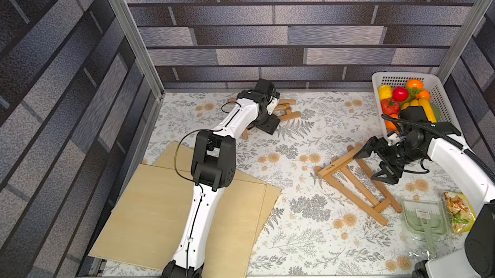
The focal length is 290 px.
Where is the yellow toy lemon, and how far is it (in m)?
(385, 92), 1.140 m
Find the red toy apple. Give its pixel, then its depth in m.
(400, 94), 1.090 m
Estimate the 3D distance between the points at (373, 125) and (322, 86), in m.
0.285
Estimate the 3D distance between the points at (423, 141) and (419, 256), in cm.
40.3
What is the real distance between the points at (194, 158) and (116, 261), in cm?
42.2
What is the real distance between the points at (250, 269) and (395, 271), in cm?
40.1
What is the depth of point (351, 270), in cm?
79.9
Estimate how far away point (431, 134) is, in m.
0.601
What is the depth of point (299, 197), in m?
0.932
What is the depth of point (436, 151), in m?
0.597
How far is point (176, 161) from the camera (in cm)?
63.8
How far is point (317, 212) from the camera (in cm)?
90.2
